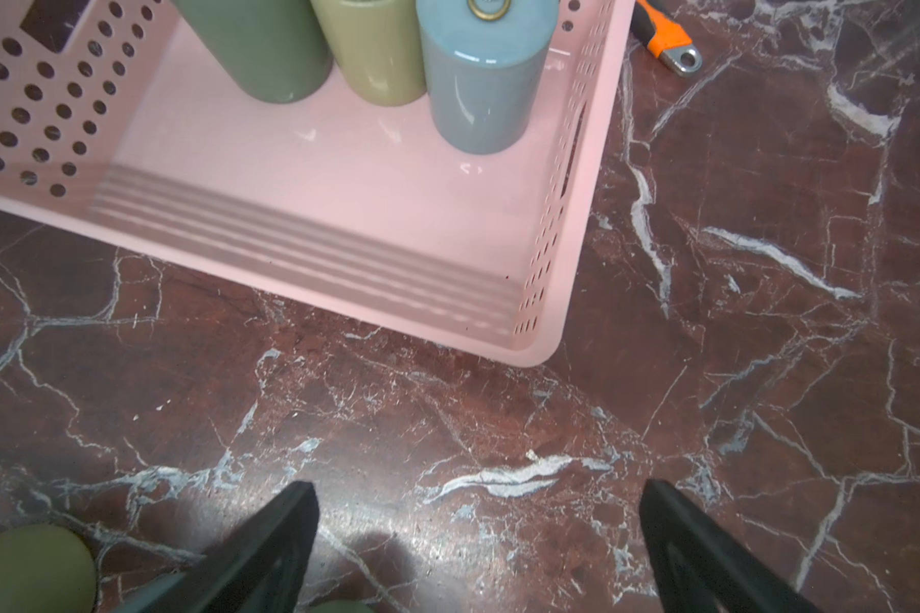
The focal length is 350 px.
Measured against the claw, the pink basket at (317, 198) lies left.
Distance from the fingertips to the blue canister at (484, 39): 8 inches.
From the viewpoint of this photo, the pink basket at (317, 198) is 10 inches away.
